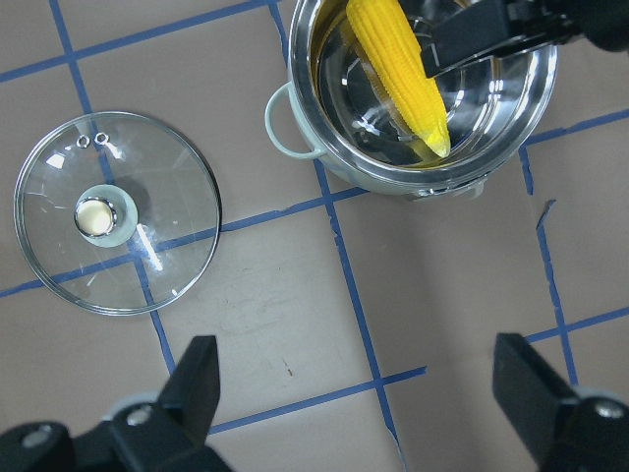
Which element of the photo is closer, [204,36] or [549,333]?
[204,36]

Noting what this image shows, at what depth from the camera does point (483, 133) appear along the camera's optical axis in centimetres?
45.4

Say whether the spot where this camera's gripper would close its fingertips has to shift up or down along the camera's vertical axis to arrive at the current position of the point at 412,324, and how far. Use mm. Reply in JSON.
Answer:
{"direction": "down", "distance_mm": 72}

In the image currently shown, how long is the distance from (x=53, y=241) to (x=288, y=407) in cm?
34.6

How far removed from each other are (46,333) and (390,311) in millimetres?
418

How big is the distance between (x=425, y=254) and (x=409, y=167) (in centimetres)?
14.5

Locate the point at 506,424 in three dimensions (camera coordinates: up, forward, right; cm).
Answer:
(-24.2, 58.4, 23.4)

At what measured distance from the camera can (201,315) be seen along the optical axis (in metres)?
0.558

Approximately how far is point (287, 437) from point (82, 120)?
1.486ft

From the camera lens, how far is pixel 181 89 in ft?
1.735

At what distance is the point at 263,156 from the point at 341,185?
0.097 meters

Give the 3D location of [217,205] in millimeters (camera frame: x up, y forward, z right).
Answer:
(34, 541, -123)

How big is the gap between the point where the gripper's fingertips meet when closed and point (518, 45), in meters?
0.234

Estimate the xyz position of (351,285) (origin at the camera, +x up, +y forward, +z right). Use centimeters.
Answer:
(-6.3, 56.0, 3.5)

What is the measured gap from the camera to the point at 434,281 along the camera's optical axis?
563 millimetres

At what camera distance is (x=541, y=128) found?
0.547 m

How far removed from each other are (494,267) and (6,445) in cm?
54.7

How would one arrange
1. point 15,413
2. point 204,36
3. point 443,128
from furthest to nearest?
point 15,413 → point 204,36 → point 443,128

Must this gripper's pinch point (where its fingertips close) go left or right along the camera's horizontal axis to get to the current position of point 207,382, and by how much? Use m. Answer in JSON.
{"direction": "left", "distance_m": 0.044}

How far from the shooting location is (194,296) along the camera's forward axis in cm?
55.6

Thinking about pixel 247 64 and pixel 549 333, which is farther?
pixel 549 333

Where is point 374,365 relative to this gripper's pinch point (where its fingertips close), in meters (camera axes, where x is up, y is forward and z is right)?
(-0.124, 0.412, 0.053)

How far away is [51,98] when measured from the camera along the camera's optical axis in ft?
1.721

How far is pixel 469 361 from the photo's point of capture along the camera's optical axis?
575mm

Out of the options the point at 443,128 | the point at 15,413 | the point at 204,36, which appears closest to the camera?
the point at 443,128

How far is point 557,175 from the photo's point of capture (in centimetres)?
55.4
